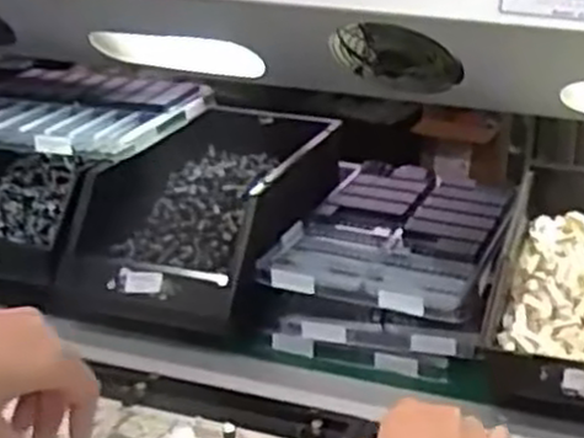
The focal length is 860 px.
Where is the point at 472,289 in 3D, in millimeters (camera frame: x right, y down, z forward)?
(136, 54, 640)

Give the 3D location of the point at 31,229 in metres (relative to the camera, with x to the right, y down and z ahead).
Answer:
(-0.220, 0.007, 0.812)

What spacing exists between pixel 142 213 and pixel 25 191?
0.390ft

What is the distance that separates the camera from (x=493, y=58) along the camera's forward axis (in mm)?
680

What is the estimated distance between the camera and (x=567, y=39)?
617mm

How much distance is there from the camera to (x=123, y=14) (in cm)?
80.1

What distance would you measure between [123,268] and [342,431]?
0.742ft

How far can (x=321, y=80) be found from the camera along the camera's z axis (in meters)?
0.826

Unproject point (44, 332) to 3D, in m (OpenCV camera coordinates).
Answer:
(-0.122, 0.057, 0.477)

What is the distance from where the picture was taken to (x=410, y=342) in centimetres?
66.5

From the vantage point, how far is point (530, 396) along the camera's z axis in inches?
23.28

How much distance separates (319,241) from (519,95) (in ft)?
0.697

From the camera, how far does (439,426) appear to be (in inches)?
18.17

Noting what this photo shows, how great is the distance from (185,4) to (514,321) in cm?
38.1

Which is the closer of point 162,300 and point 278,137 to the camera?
point 162,300

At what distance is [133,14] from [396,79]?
0.240 m

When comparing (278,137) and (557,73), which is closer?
(557,73)

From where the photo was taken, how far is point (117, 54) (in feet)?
2.889

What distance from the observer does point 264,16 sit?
0.728 m

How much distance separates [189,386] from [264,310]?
8.1cm
